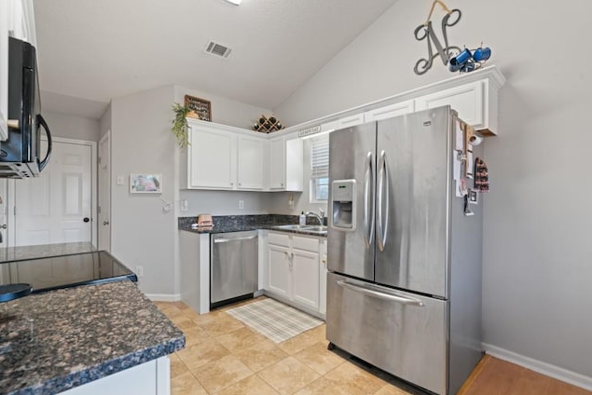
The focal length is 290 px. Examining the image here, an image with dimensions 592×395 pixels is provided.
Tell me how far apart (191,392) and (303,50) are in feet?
11.5

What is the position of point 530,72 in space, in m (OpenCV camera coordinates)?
(1.79, -0.96, 2.26)

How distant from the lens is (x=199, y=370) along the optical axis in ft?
7.07

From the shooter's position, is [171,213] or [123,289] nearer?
[123,289]

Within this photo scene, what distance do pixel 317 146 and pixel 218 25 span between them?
1.79m

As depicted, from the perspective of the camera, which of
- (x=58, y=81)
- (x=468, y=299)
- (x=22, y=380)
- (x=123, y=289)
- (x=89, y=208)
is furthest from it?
(x=89, y=208)

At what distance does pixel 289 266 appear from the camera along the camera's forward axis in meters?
3.31

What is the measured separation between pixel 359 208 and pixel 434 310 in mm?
826

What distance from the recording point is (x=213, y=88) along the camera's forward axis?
3.81 metres

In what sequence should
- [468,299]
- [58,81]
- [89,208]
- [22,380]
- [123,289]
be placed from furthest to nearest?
[89,208] > [58,81] > [468,299] > [123,289] > [22,380]

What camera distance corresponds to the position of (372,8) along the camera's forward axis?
123 inches

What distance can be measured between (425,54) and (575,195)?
175 cm

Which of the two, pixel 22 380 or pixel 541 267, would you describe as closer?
pixel 22 380

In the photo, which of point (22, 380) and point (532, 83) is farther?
point (532, 83)

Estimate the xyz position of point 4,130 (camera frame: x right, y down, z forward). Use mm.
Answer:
(-651, -149, 654)

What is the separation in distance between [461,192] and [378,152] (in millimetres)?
595

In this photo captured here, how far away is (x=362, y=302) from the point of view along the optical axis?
218cm

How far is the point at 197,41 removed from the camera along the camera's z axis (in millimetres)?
3038

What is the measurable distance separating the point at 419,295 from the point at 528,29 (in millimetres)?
2194

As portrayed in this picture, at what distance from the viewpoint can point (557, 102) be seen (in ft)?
7.04

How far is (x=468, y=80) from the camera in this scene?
2246 millimetres

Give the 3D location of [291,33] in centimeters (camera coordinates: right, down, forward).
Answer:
(-5, -179, 320)

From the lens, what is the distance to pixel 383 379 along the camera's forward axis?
207cm
